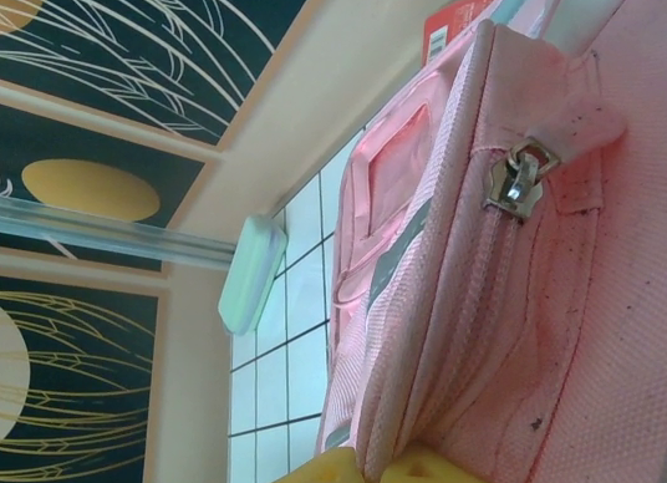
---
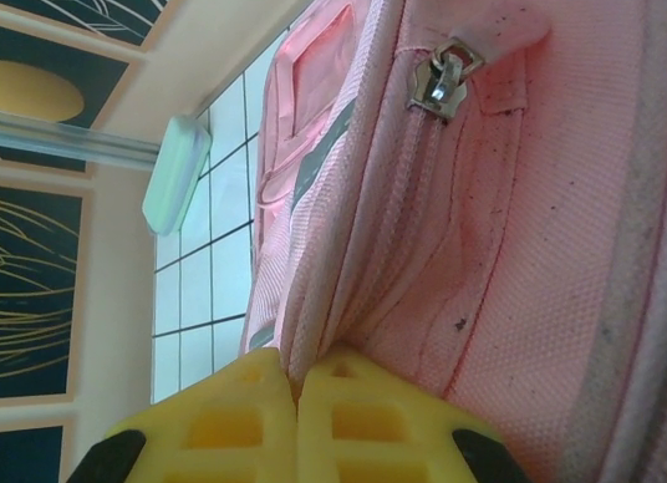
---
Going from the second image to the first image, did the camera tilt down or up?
up
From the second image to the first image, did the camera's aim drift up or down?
up
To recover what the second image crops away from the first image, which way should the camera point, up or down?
up
